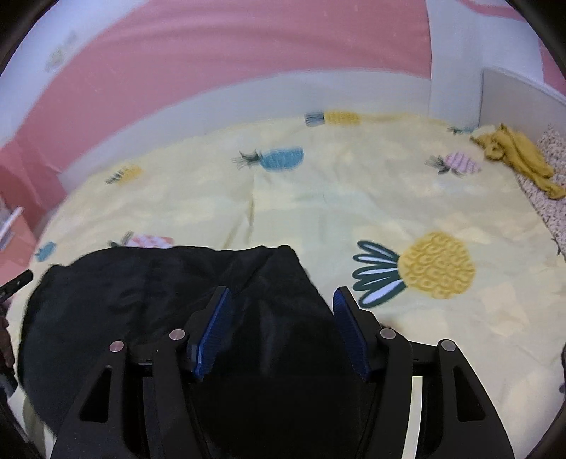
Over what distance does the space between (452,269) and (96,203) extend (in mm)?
908

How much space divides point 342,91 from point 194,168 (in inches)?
20.70

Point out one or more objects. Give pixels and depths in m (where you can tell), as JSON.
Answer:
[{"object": "mustard-yellow garment", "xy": [517, 159]}, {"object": "white panel", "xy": [513, 99]}, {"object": "cover", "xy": [354, 198], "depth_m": 0.350}]

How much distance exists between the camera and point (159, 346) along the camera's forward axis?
63mm

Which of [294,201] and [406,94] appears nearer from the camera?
[294,201]

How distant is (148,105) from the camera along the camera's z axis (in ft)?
1.787

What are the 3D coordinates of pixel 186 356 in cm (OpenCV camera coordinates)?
(-3.5, 4.3, 6.5)

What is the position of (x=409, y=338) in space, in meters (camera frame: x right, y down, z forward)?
(0.130, 0.103, 0.177)

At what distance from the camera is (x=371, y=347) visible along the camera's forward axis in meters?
0.068

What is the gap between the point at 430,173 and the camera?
39.8 cm

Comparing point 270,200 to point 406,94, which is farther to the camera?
point 406,94

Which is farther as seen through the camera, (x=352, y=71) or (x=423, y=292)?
(x=352, y=71)

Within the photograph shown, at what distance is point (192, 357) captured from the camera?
0.063 m

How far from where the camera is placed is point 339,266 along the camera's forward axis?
0.262 meters

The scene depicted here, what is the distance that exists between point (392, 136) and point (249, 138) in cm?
42.0

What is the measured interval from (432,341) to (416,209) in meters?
0.228

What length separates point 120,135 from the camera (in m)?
0.597

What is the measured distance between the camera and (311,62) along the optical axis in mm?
508
